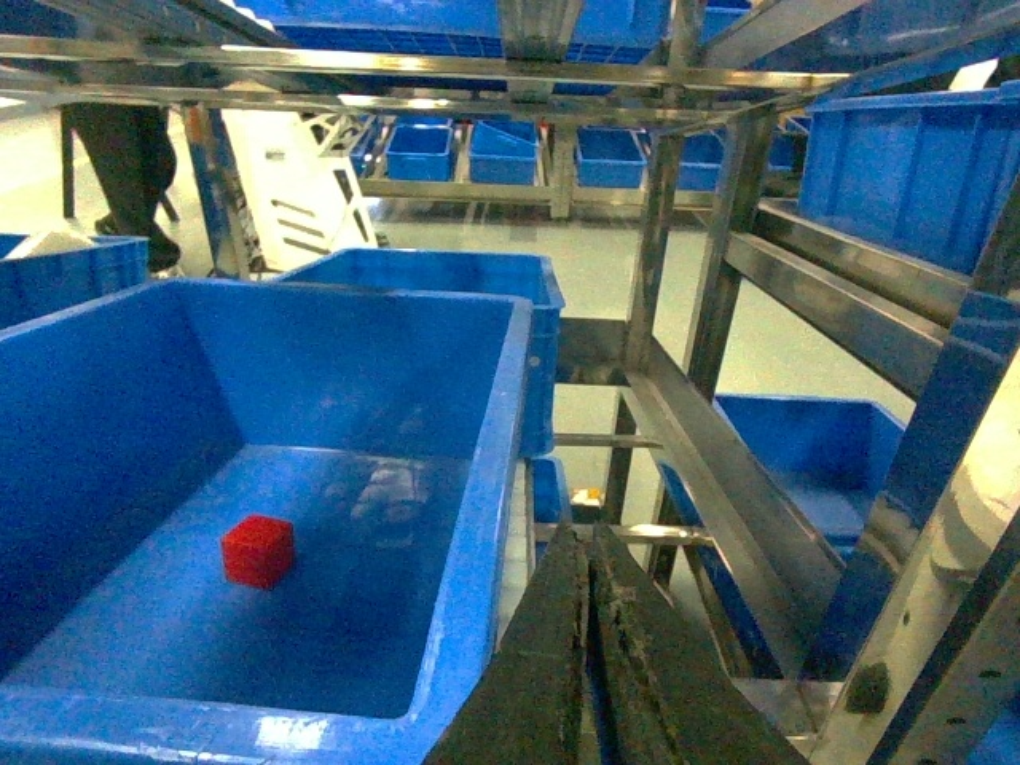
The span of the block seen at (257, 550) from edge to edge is 0.05 meters.
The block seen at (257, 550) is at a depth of 0.44 meters.
